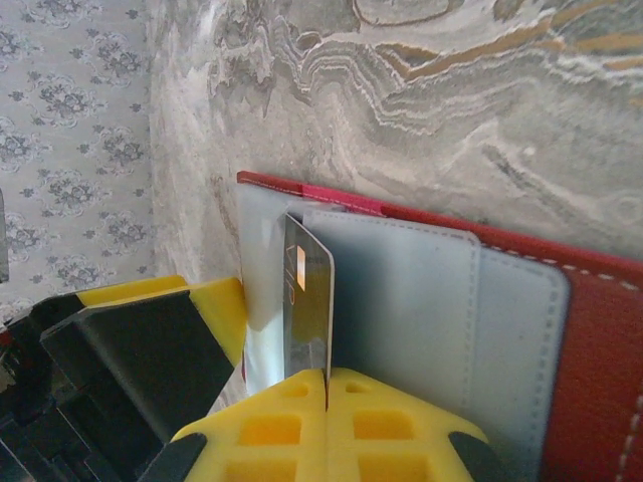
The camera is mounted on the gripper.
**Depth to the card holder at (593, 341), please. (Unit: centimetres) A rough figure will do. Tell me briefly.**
In camera coordinates, the card holder at (593, 341) has a depth of 6 centimeters.

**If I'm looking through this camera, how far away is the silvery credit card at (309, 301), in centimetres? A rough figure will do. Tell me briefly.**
From the lens, the silvery credit card at (309, 301) is about 11 centimeters away.

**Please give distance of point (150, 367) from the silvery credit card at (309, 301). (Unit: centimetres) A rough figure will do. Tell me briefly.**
The 3D distance between point (150, 367) and the silvery credit card at (309, 301) comes to 7 centimeters.

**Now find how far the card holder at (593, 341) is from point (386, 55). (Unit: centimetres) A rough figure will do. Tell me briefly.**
The actual distance between point (386, 55) and the card holder at (593, 341) is close to 7 centimeters.

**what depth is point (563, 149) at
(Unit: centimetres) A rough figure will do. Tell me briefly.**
Point (563, 149) is at a depth of 6 centimeters.

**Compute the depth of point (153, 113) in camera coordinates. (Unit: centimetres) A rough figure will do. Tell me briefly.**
Point (153, 113) has a depth from the camera of 45 centimeters.

